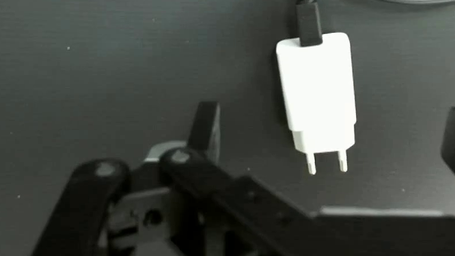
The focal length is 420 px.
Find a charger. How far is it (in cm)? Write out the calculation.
Location: (315, 66)
Endpoints: (286, 109), (354, 100)
Size in pixels = sqrt((354 - 286)**2 + (109 - 100)**2) = 69 px
True size ~ 4.0 cm
Distance from the camera = focal length * true size / size in pixels = 420 * 4.0 / 69 = 24.3 cm
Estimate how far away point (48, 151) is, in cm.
26.6
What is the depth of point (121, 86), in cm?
25.0
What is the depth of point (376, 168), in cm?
27.4
